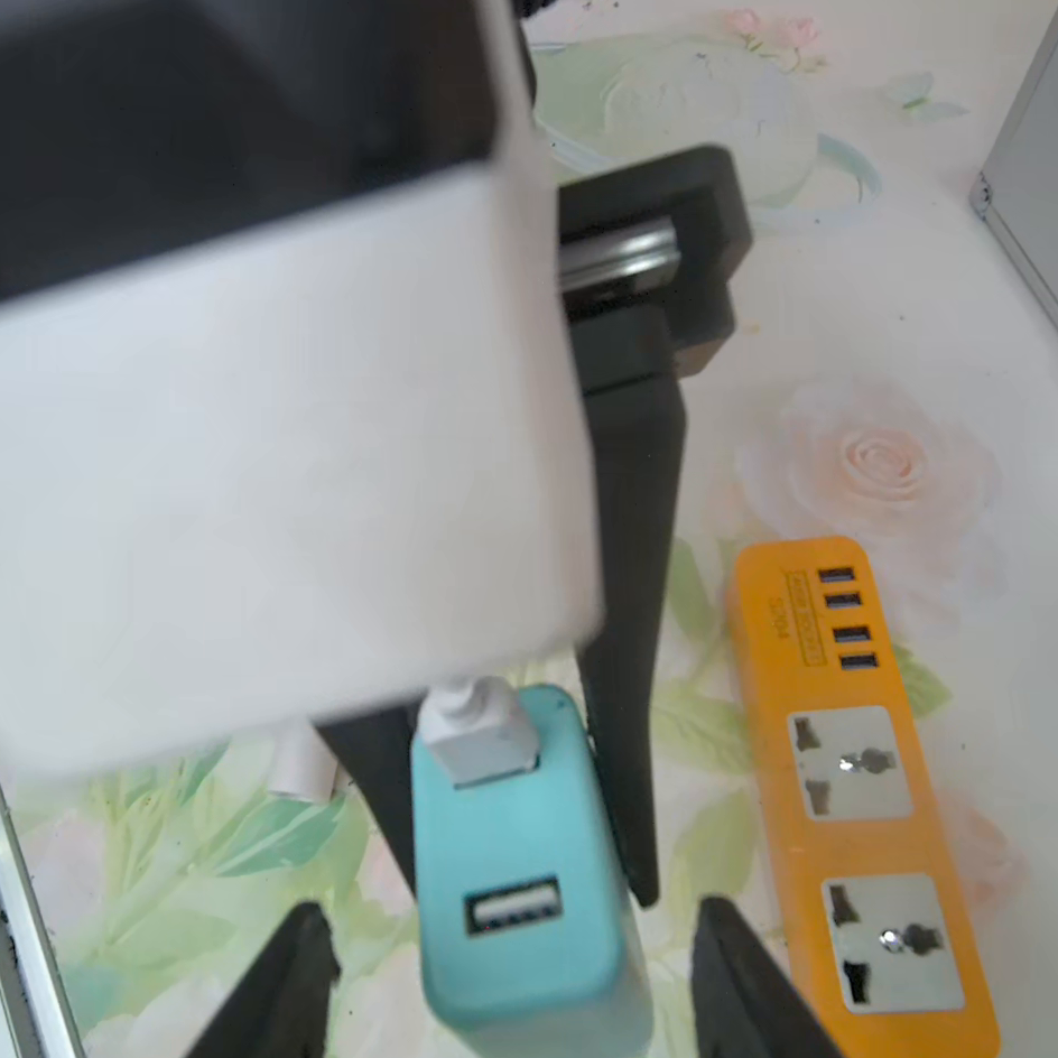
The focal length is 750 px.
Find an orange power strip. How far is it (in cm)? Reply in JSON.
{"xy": [868, 887], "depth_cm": 23.3}
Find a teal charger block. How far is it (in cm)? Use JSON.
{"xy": [523, 901], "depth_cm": 9.3}
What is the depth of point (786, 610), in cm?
27.6
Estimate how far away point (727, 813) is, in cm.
27.5
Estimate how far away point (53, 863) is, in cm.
29.7
